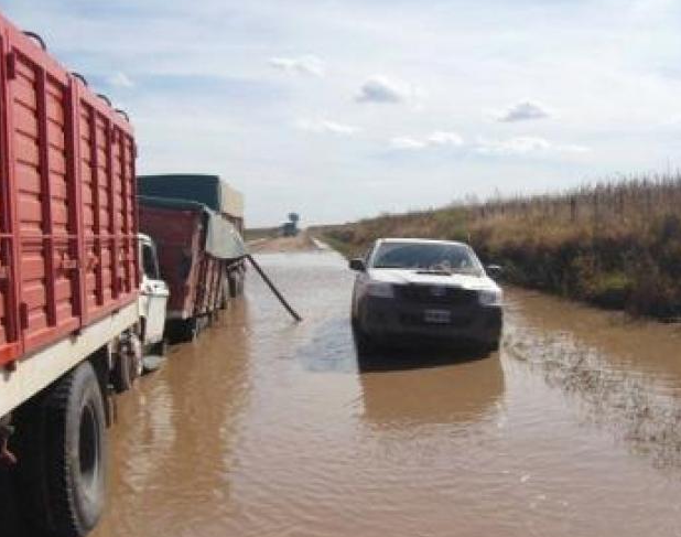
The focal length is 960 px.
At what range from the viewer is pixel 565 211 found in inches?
1160

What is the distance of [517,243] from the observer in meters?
27.5

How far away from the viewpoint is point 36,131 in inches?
192

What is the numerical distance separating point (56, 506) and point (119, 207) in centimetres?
318

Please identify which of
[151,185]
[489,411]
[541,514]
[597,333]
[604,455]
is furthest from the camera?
[151,185]

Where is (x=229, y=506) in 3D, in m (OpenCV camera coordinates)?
(-0.71, 1.52, 6.14)

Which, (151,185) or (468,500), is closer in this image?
(468,500)

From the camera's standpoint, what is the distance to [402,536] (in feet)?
18.4

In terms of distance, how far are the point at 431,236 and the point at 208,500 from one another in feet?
126

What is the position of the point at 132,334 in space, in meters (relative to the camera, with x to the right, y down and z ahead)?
(-1.88, 0.60, 8.70)

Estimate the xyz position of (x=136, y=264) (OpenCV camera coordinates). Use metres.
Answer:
(-1.81, -0.04, 8.53)

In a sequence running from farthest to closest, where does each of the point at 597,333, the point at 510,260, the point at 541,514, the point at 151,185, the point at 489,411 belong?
the point at 510,260 → the point at 151,185 → the point at 597,333 → the point at 489,411 → the point at 541,514

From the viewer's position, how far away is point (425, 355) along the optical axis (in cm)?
1260

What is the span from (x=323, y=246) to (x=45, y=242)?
189 ft

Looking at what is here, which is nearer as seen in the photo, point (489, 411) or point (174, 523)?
point (174, 523)

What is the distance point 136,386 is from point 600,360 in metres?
5.70

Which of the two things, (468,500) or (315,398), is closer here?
(468,500)

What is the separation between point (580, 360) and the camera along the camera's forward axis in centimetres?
1201

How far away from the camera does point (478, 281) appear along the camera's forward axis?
1265 cm

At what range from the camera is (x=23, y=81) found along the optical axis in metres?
4.65

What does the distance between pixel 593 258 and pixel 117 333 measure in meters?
15.6

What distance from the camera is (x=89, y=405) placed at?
5732 mm

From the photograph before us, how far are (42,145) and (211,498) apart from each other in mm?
2649
